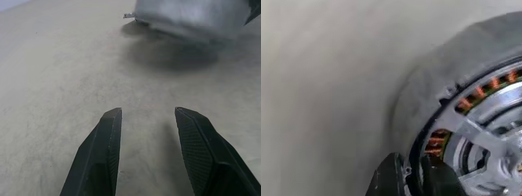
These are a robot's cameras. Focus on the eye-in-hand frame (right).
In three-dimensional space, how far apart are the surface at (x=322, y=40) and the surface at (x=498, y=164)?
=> Approximately 0.068 meters
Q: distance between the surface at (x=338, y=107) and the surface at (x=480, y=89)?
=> Approximately 0.046 meters
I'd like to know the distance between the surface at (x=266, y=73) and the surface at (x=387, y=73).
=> Approximately 0.040 meters
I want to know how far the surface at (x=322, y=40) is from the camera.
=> Approximately 0.098 meters
